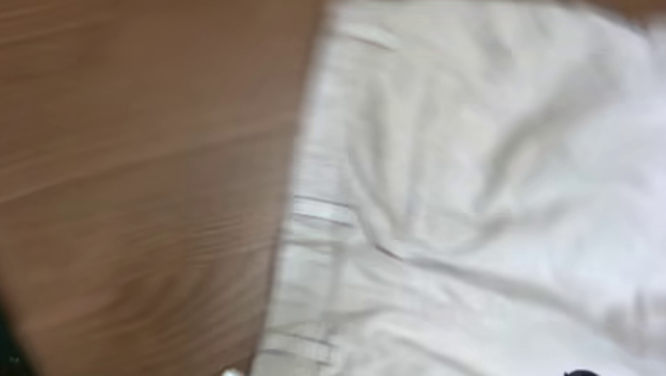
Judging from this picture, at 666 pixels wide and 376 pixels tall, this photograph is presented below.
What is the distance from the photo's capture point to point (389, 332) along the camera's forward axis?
0.415 metres

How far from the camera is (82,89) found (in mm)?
421

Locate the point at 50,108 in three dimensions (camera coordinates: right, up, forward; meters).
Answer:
(-0.221, 0.062, 0.416)

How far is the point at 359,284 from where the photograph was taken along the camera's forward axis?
41.9 cm

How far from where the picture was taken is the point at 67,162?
411 millimetres

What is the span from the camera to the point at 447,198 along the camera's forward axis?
0.438m

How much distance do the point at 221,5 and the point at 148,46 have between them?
2.67 inches

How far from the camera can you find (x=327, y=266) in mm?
419

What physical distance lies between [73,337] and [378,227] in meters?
0.240

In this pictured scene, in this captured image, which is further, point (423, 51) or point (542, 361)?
point (423, 51)

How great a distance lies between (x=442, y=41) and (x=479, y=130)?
0.260ft

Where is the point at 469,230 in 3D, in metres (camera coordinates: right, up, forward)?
(0.105, -0.033, 0.435)

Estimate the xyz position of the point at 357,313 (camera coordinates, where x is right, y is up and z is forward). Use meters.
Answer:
(0.018, -0.094, 0.415)

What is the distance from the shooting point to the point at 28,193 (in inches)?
15.88

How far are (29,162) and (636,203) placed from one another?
47.7 centimetres

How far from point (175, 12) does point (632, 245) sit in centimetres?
40.9

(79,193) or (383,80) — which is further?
(383,80)

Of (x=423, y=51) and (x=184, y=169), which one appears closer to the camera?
(x=184, y=169)

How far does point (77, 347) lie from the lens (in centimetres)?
38.8

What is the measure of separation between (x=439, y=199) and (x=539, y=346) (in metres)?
0.133

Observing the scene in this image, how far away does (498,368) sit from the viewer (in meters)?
0.420
